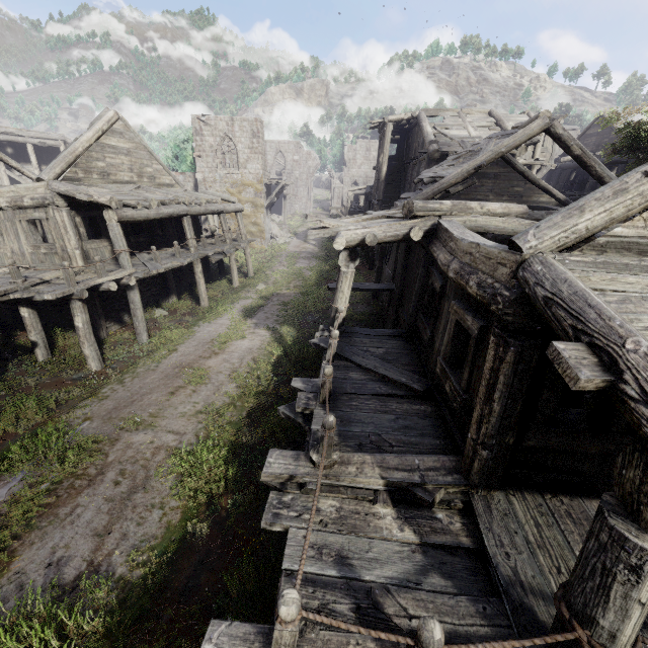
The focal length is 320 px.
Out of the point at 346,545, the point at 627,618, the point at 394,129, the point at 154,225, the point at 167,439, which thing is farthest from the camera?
the point at 394,129

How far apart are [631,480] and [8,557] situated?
26.9 ft

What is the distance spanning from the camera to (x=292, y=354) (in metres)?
11.4

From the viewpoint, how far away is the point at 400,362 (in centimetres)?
763

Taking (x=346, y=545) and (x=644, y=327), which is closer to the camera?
(x=644, y=327)

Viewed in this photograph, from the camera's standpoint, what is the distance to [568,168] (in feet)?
90.6

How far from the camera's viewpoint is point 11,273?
10500 mm

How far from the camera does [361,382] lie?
6852 mm

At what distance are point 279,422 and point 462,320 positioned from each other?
18.4ft

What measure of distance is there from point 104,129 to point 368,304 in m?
14.5

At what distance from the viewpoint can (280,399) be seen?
9711 millimetres

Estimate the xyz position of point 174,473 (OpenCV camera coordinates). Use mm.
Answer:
(-3144, 3144, 6820)

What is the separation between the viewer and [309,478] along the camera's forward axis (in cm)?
464

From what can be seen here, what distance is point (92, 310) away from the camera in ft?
42.5

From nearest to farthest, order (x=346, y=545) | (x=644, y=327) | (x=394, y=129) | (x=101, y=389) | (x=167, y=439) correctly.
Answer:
(x=644, y=327), (x=346, y=545), (x=167, y=439), (x=101, y=389), (x=394, y=129)

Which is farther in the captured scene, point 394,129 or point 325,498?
point 394,129

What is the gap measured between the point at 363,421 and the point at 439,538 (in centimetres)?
209

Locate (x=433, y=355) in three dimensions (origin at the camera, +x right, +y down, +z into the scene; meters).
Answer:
(2.30, 0.67, 6.80)

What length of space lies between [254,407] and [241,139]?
27627mm

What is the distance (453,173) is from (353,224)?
540 cm

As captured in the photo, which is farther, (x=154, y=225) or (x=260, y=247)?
(x=260, y=247)

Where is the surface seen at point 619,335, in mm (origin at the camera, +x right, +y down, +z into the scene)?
(2272, 90, 2494)

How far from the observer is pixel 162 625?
15.0 feet
